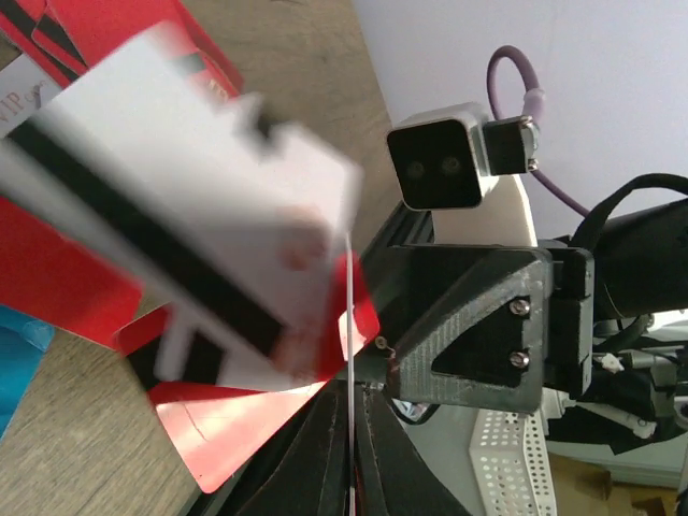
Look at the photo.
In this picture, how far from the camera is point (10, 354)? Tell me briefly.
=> Somewhere near 15.1 centimetres.
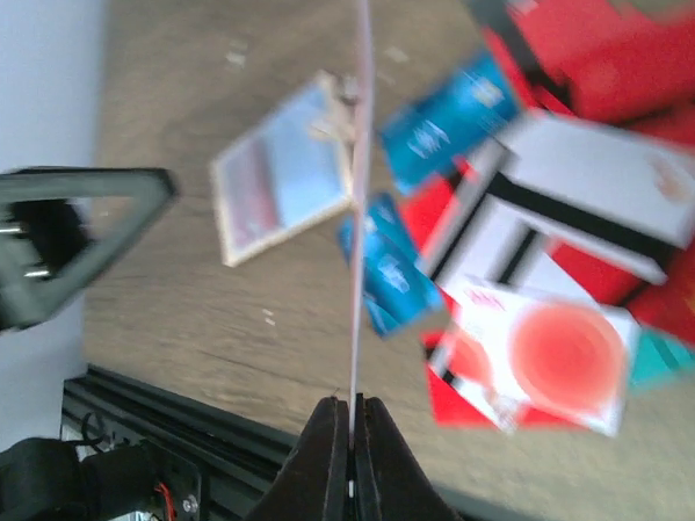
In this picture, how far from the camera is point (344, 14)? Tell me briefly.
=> Somewhere near 33.7 centimetres.
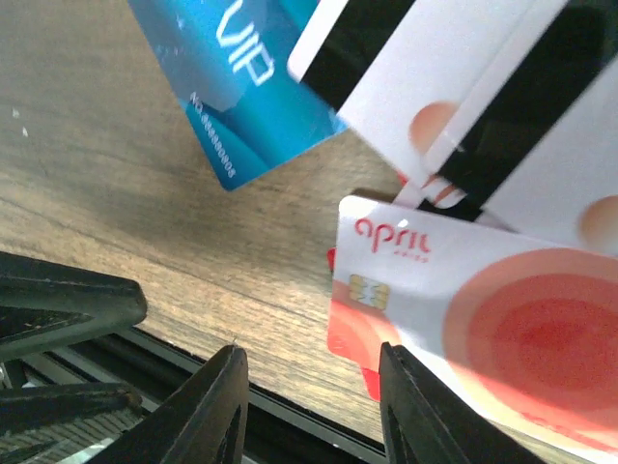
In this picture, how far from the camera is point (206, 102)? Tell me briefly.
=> Somewhere near 11.2 centimetres.
